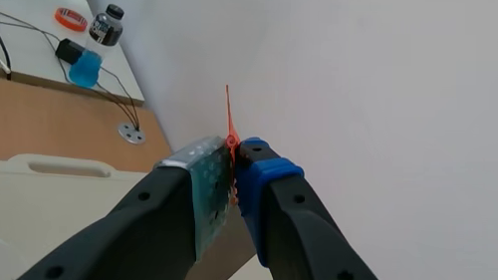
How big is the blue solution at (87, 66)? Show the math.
Real span ≈ 9.2 cm
Edge pixels: (78, 85), (94, 53)
Span in pixels = √((94 − 78)² + (85 − 53)²) = 36 px
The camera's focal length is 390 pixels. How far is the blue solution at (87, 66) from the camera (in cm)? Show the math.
Depth = focal length × real span / span in pixels = 390 × 9.2 / 36 = 99.7 cm
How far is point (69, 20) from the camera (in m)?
1.167
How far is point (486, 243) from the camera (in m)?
0.527
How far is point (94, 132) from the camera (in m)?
0.921
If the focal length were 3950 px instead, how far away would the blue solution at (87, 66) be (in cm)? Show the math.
Depth = focal length × real span / span in pixels = 3950 × 9.2 / 36 = 1009.4 cm
